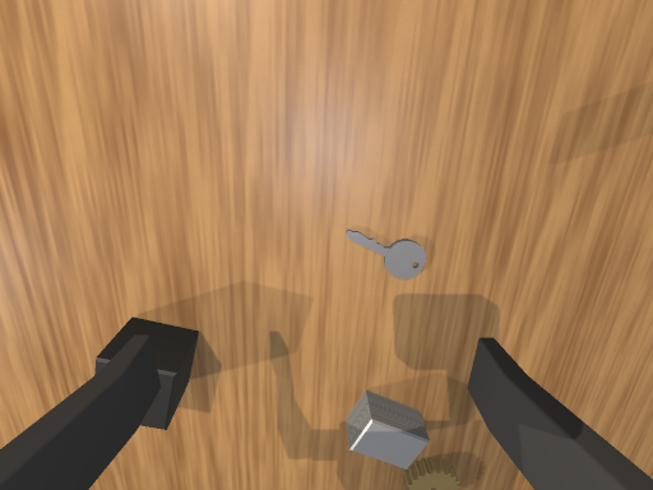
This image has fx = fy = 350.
1. The gear at (431, 475) is further than the cube at (168, 361) by how much? Give it in cm.
I'd say 7.1 cm.
2. What's the distance from my viewpoint to point (220, 382)? Give it in cm.
It's roughly 23.8 cm from the lens.
3. the depth at the block at (385, 430)? Give it in cm.
About 22.4 cm from the camera.
4. Is the key at (396, 254) less than 40 cm away from where the picture was taken? Reply YES or NO.
YES
5. Point (503, 12) and point (615, 206): which one is nearer to the camera?
Looks like point (503, 12).
6. How far from the camera would you say point (8, 410) is? Give it in cm.
23.8 cm.
7. Find the real distance, not the image one, between the key at (396, 254) and the cube at (168, 361). Give it in cm.
Just about 14.2 cm.
8. Need to know the nearer one: point (459, 328) or point (160, 142).
Point (160, 142), it seems.
